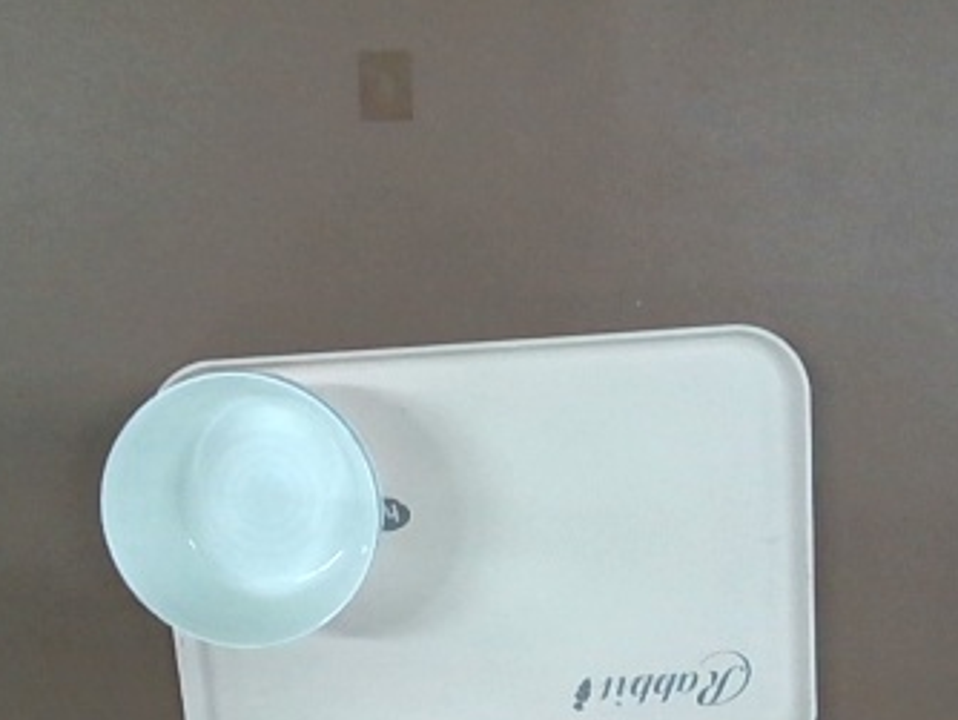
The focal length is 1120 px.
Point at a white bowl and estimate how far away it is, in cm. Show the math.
Position in the image: (242, 512)
Edges: (101, 509), (382, 509)
Span in the image = 382 - 101 = 281 px
Real span ~ 12.1 cm
Depth = focal length * real span / span in the image = 1120 * 12.1 / 281 = 48.2 cm
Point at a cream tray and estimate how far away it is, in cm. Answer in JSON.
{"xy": [572, 646], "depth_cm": 54.2}
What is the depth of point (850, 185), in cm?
50.0
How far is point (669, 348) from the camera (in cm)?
51.5
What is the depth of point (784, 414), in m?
0.519
